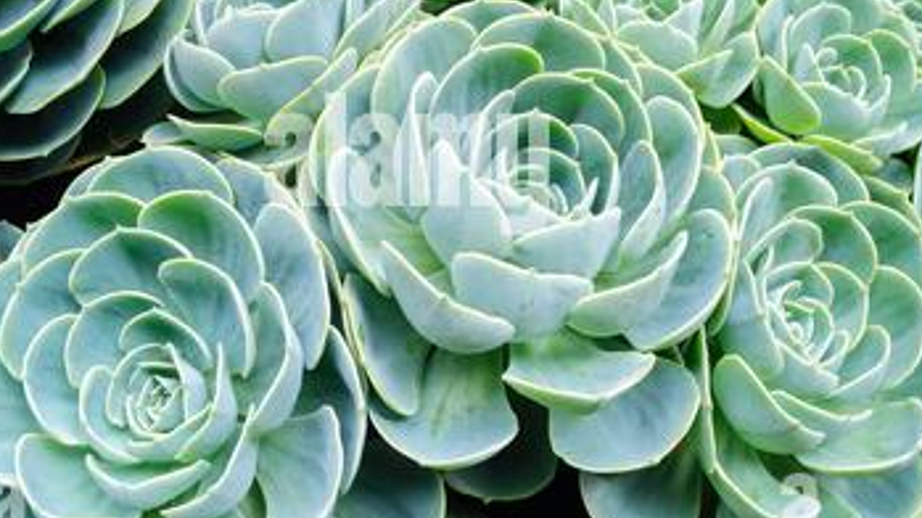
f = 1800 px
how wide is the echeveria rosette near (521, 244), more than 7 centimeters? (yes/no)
yes
